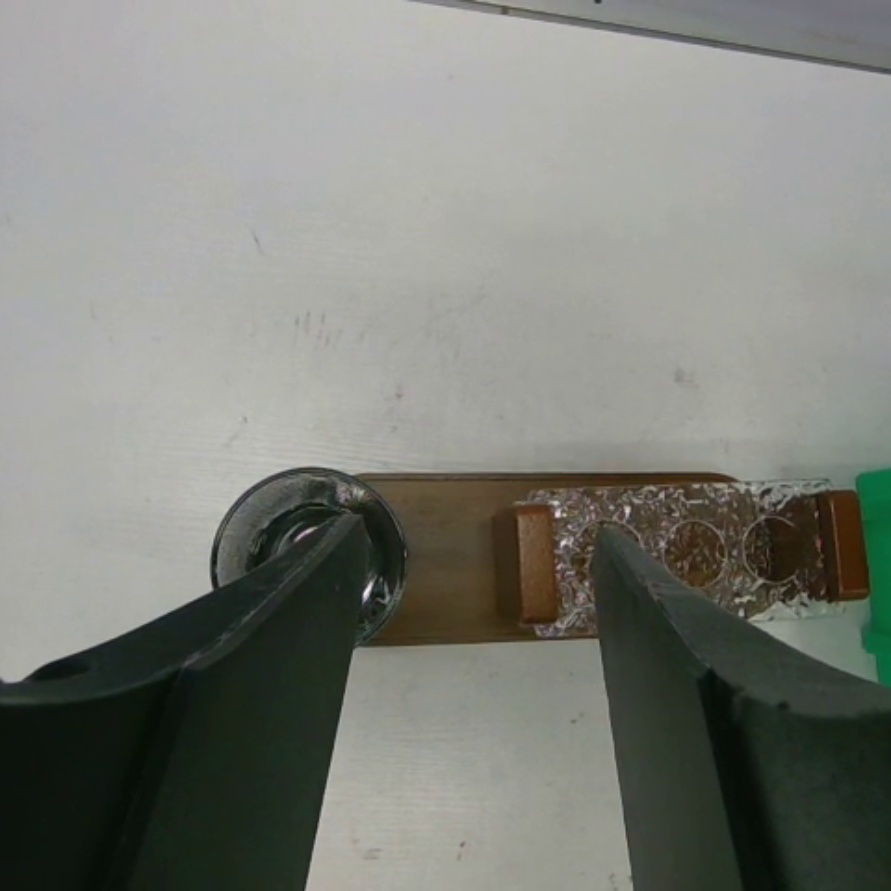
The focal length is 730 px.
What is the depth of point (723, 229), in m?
0.521
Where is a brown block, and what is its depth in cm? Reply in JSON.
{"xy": [841, 524], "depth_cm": 38.8}
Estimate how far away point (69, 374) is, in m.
0.436
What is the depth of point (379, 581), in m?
0.318
